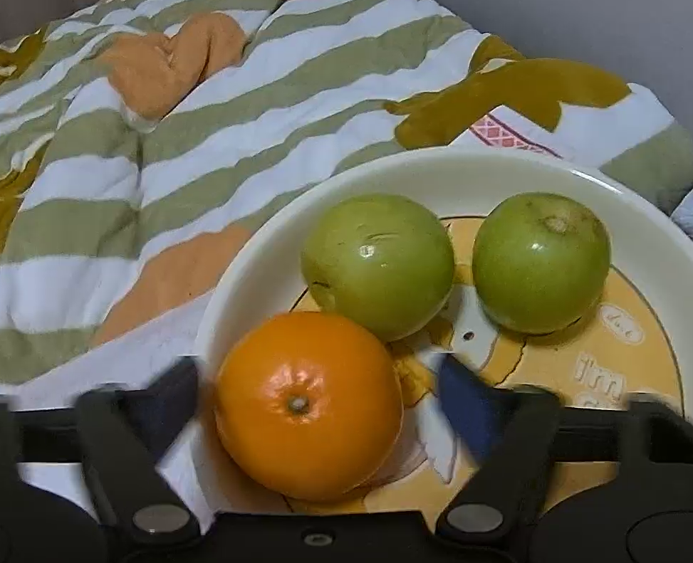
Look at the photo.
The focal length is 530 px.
Compute the depth of the point at column 201, row 288 in camera coordinates. A rough figure will do.
Answer:
about 409mm
Determine whether the point at column 15, row 118 is positioned at a distance of less than 1300mm from the camera.
Answer:
yes
What is the distance between the camera and the point at column 535, row 347? A rough figure will do.
Answer:
about 199mm
Out of the point at column 196, row 203 and the point at column 125, row 440, which is closer in?
Answer:
the point at column 125, row 440
In this photo, does the point at column 692, row 26 lie less than 920mm from the point the shot was taken from?
Answer:
yes
